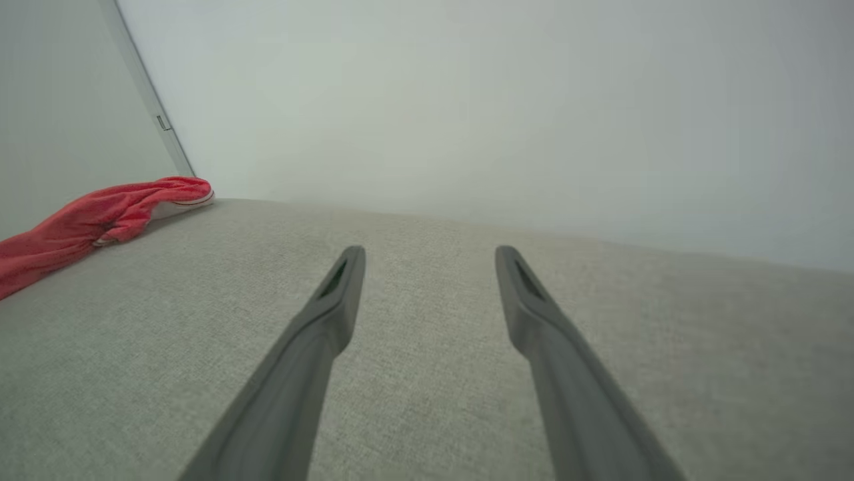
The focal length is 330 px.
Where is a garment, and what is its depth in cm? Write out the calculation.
Location: (105, 218)
Edge pixels: (84, 195), (106, 244)
Apparent size = sqrt((106 - 84)**2 + (244 - 195)**2) = 54 px
Physical size ~ 6.2 cm
Depth = focal length * physical size / apparent size = 330 * 6.2 / 54 = 37.9 cm
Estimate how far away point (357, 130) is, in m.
0.549
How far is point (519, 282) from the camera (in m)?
0.088
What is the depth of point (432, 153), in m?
0.509
